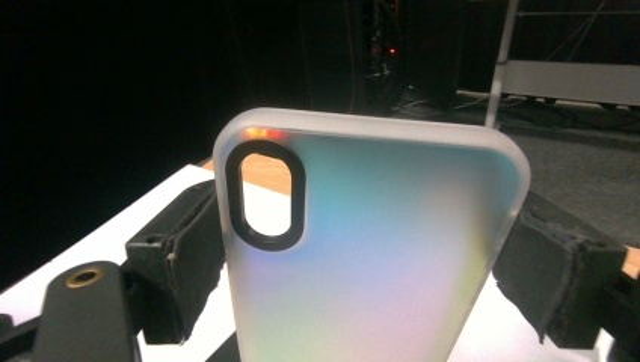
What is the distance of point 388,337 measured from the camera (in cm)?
9.6

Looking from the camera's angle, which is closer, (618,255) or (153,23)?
(618,255)

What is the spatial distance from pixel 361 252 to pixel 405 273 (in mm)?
13

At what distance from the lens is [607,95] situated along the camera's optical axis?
1.285 metres

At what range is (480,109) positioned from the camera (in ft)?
6.079

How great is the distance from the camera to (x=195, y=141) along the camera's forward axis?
145.8 cm

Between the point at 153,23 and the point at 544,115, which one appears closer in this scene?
the point at 153,23

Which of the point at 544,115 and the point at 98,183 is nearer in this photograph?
the point at 98,183

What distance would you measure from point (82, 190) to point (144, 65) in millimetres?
481

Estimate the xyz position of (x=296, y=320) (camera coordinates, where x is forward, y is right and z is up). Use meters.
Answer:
(0.095, -0.007, -0.041)

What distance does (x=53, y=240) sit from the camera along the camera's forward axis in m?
1.039

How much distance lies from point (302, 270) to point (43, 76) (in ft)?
3.858

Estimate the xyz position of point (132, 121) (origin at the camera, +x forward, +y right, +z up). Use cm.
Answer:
(117.6, -67.5, 21.3)

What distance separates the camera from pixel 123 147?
1167 millimetres

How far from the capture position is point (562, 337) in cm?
6.9

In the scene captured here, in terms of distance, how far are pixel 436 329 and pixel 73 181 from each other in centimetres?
125.9

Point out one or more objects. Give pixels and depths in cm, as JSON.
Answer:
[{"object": "frosted translucent phone case", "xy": [378, 242], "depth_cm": 7.9}]

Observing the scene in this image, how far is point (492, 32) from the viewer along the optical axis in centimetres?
155.1
